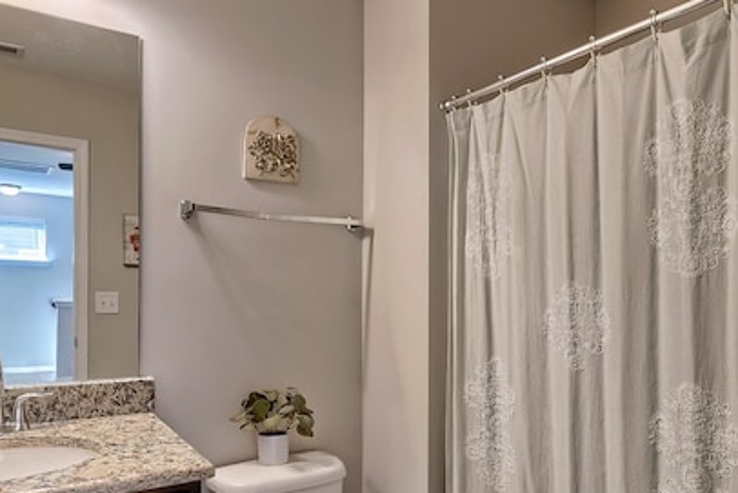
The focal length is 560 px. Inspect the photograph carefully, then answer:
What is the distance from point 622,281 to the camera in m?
1.30

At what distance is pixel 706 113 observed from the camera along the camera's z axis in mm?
1188

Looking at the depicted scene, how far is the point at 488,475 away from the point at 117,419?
3.45ft

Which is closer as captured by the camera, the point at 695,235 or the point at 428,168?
the point at 695,235

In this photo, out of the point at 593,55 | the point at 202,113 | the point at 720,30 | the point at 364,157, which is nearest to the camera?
the point at 720,30

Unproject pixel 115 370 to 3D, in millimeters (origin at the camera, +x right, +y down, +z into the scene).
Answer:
(-727, 353, 1544)

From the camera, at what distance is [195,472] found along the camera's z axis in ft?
3.64

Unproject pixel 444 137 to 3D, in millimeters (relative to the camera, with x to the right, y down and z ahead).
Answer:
(236, -347, 1818)

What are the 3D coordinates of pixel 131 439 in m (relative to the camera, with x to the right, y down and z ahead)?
(-0.57, 0.46, 1.30)

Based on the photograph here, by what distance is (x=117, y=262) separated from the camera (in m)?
1.58

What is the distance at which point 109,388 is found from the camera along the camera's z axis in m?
1.51

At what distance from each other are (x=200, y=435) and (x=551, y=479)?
3.33 feet

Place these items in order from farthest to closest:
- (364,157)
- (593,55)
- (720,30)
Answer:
1. (364,157)
2. (593,55)
3. (720,30)

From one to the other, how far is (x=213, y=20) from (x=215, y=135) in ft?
1.19

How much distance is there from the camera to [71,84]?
1.56 meters

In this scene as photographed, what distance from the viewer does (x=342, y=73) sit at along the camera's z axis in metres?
2.04

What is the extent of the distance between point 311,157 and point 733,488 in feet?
4.83

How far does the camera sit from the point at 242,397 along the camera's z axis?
5.78 feet

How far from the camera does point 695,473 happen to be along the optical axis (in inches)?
45.5

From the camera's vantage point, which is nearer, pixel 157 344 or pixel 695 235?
pixel 695 235

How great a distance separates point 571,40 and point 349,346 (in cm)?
146

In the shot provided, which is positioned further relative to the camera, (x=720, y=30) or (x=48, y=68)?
(x=48, y=68)

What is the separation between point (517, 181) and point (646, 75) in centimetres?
40
